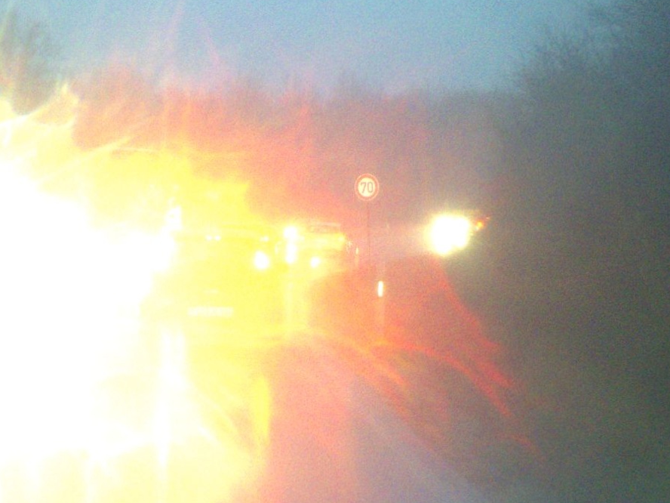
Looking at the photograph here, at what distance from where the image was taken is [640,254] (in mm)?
38186

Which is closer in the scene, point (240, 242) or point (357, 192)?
point (240, 242)

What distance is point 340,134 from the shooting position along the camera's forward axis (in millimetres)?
73413

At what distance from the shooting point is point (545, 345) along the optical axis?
3078 cm

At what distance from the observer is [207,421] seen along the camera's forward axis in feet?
94.0

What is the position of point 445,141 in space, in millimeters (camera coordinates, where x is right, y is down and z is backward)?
(3112, -3079, -73440)

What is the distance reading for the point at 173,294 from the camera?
93.7ft

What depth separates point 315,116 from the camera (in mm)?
73389

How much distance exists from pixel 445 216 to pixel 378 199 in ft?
6.42

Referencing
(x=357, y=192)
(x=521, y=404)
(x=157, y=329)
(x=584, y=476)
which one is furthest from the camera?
(x=357, y=192)

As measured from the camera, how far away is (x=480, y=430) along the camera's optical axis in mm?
19613

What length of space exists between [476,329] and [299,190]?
41689 mm

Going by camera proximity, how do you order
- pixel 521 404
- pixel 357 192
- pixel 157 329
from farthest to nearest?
pixel 357 192
pixel 157 329
pixel 521 404

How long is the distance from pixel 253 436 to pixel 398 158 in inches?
1778

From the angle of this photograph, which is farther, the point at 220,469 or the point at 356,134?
the point at 356,134

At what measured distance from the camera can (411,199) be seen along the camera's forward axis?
7346cm

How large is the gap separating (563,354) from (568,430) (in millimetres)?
12008

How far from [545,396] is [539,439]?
371cm

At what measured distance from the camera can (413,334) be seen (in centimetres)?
3273

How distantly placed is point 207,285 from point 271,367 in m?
1.15

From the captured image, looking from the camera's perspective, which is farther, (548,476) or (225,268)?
(225,268)

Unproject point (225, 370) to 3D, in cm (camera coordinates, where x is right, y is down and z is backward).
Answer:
(-121, 131, -2860)

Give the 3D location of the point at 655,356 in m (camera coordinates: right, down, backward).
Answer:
(4.33, 1.41, -35.32)
